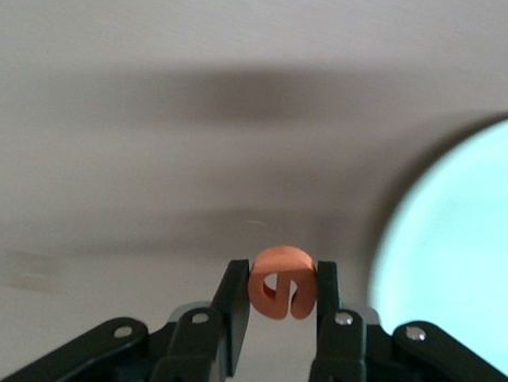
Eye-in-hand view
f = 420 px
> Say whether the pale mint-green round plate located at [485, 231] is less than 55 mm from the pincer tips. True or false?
false
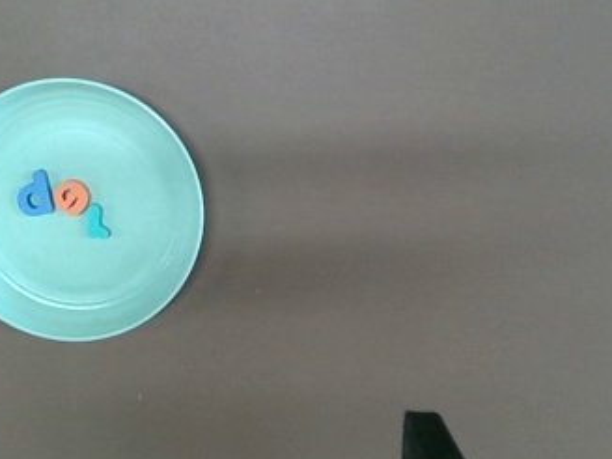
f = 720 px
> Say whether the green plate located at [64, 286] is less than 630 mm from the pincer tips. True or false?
true
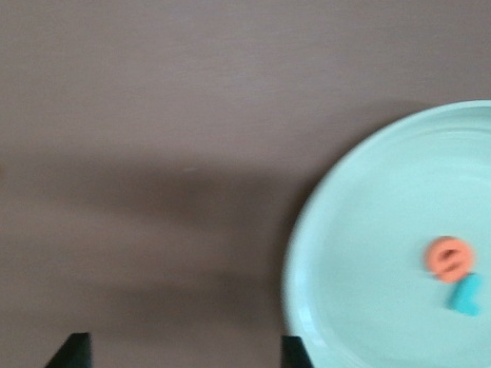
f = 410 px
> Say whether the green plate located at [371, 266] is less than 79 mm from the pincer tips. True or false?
false
